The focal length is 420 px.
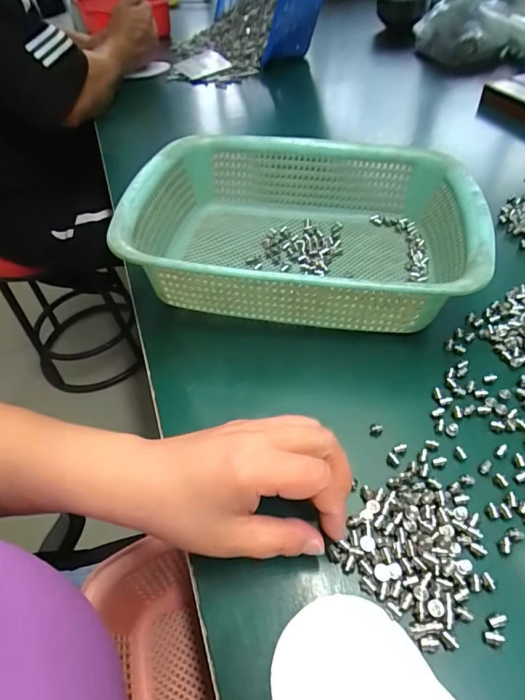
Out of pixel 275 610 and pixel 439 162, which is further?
pixel 439 162

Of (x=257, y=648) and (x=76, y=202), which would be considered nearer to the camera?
(x=257, y=648)

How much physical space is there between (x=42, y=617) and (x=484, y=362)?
1.088 ft

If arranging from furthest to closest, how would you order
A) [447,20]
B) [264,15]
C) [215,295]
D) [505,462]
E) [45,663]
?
[264,15] → [447,20] → [215,295] → [505,462] → [45,663]

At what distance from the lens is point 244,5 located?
0.91 m

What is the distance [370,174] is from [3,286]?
0.99 metres

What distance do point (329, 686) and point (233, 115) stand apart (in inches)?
38.96

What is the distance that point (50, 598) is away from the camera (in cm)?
21.8

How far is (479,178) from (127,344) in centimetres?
156.6

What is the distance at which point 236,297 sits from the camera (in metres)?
0.34

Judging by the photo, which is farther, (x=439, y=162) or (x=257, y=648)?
(x=439, y=162)

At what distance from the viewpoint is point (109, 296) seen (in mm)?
1464

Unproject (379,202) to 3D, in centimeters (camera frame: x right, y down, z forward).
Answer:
(12.6, -15.9, 45.6)

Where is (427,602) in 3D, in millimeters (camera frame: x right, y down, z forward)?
(89, 136, 227)

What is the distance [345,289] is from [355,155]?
0.20 meters

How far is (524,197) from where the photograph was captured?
480 millimetres

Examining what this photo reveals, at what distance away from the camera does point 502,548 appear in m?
0.24

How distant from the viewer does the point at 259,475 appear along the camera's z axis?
0.693 feet

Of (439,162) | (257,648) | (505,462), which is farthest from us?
(439,162)

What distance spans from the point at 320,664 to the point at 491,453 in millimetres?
169

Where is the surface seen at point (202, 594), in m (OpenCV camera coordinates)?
(-0.035, 0.141, 0.243)

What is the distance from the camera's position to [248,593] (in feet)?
0.80

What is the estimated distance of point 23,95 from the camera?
689 millimetres
